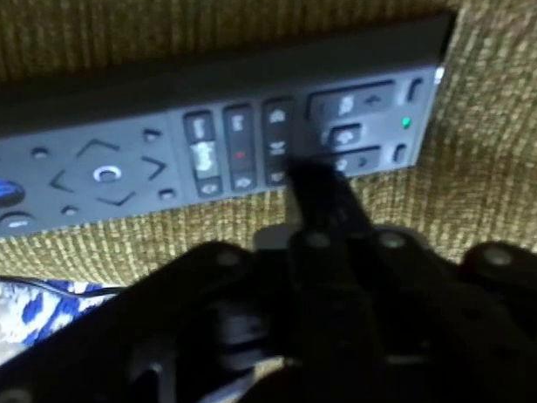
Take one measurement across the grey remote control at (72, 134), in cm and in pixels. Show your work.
Real size ≈ 3.9 cm
Endpoints: (63, 76), (87, 223)
Size in pixels = √((87 - 63)² + (223 - 76)²) = 149 px
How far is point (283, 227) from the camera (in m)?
0.15
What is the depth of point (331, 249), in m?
0.12
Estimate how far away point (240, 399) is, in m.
0.09
